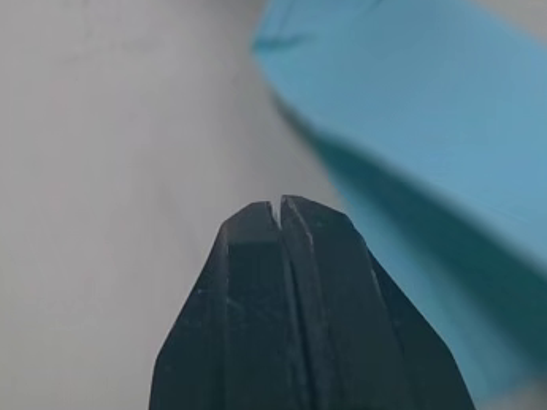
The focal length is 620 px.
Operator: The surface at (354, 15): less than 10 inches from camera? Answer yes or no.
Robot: yes
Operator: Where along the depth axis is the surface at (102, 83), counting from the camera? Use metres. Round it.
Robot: 0.12 metres
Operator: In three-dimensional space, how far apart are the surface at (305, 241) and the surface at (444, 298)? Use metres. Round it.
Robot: 0.03 metres
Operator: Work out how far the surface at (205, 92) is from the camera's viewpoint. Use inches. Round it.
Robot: 5 inches
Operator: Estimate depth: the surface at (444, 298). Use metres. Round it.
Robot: 0.10 metres
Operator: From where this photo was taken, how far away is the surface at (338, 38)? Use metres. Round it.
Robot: 0.12 metres
